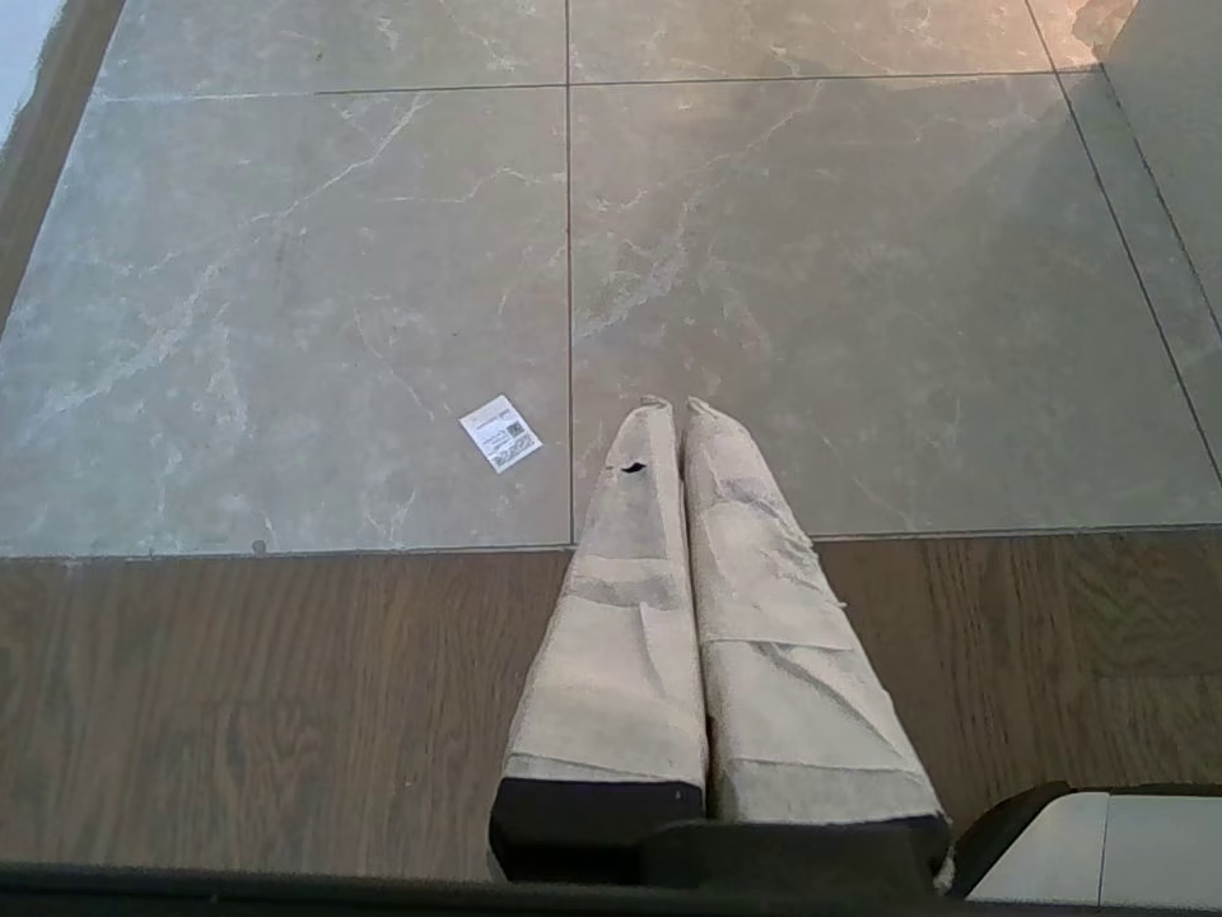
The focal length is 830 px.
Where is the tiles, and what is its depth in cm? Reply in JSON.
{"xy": [317, 317], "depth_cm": 86.6}
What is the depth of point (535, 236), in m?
0.915
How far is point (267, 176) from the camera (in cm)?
96.0
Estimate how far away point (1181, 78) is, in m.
0.883
